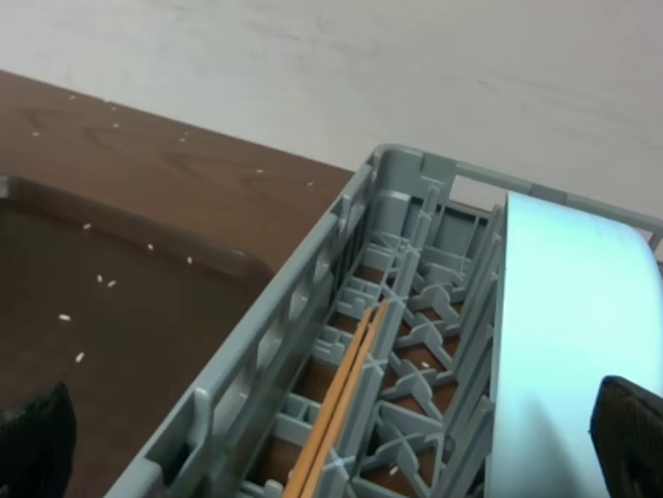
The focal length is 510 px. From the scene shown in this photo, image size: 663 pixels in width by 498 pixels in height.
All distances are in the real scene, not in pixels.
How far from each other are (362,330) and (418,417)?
2.79 inches

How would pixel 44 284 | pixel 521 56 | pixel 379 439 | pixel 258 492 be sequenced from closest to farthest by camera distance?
1. pixel 258 492
2. pixel 379 439
3. pixel 44 284
4. pixel 521 56

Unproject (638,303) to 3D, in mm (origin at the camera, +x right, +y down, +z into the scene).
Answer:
(95, 17, 155)

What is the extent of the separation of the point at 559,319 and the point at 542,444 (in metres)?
0.04

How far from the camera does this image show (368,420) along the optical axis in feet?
0.92

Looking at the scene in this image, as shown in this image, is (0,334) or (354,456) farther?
(0,334)

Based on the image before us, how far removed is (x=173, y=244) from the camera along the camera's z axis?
41.5 centimetres

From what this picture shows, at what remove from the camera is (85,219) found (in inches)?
16.69

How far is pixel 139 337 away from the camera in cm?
32.5

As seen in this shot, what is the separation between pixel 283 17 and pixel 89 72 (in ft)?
0.93

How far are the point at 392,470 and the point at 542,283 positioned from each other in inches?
6.34

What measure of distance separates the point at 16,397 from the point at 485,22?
20.04 inches

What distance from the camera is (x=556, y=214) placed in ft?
0.62

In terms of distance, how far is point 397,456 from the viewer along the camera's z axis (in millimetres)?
282

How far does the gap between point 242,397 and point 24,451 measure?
0.473 ft

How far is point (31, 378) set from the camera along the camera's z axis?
0.28 m

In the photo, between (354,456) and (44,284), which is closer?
(354,456)

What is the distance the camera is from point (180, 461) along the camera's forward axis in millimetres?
167

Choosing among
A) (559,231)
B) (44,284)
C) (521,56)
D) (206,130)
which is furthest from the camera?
(206,130)

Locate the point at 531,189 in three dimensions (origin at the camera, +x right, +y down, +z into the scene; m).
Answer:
(0.167, -0.050, 0.419)

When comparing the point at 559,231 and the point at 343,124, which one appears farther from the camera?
the point at 343,124

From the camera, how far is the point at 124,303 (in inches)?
13.74

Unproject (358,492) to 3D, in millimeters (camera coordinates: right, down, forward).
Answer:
(13, 122, 255)
